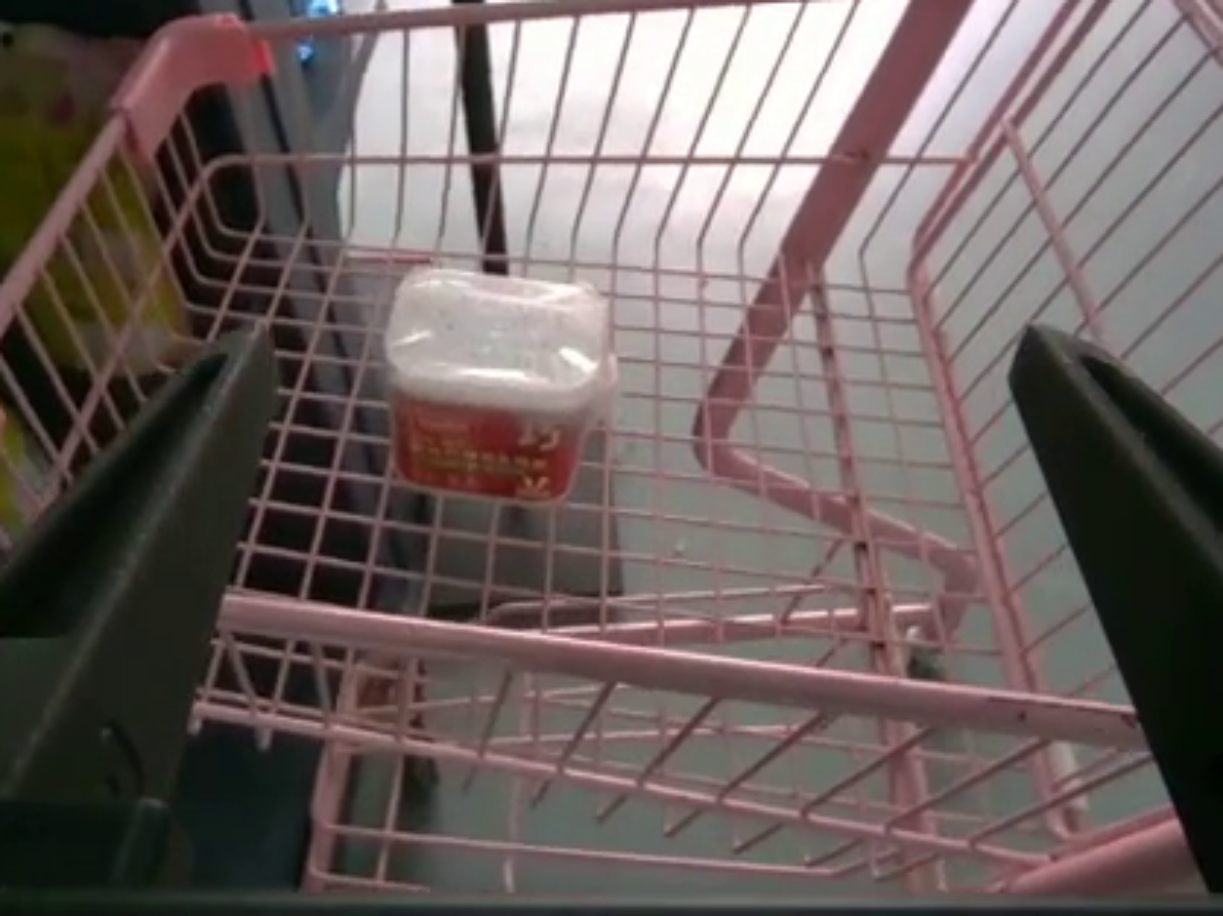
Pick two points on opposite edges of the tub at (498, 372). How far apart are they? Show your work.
Actual span ≈ 9.3 cm
Opposite edges: (482, 496), (511, 278)
Span in pixels = √((511 - 482)² + (496 - 278)²) = 220 px
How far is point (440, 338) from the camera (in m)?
0.369
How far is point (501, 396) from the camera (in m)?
0.362
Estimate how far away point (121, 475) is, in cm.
9.6
